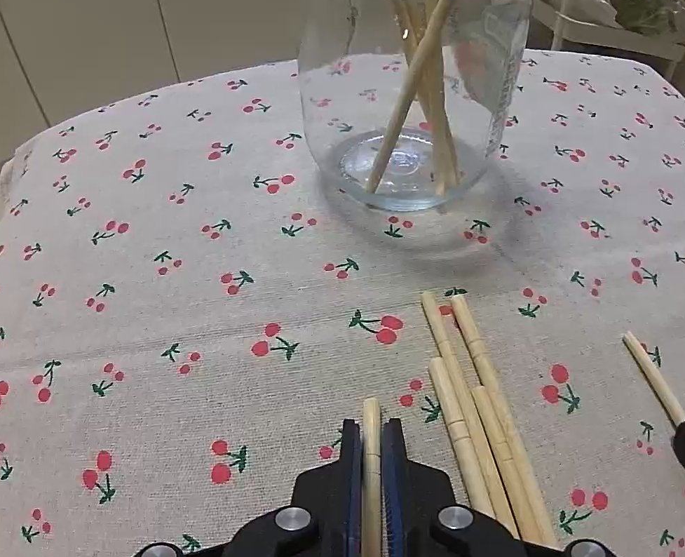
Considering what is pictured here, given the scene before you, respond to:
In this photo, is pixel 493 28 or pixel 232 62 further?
pixel 232 62

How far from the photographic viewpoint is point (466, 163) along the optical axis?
16.5 cm

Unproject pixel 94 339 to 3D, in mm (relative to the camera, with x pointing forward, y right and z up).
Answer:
(150, -98, -22)

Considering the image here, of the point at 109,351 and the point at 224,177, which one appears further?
the point at 224,177

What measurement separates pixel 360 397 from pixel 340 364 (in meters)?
0.01

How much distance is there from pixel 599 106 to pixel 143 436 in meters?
0.32

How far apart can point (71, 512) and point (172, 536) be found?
0.04m

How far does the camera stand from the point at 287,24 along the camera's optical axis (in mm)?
815

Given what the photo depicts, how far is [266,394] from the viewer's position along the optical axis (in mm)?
137

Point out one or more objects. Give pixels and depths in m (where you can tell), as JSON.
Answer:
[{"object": "cherry-print tablecloth", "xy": [144, 304], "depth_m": 0.159}, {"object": "glass jar", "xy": [414, 65]}]

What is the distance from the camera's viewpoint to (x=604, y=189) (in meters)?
0.19

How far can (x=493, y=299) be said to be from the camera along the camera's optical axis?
0.16m

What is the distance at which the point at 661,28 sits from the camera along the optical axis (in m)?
0.55

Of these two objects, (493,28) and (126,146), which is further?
(126,146)

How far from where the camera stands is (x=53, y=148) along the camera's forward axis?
0.23 meters

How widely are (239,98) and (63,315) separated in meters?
0.16

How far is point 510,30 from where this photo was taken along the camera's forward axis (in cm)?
12.1

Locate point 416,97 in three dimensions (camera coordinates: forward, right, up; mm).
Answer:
(131, 23, 59)
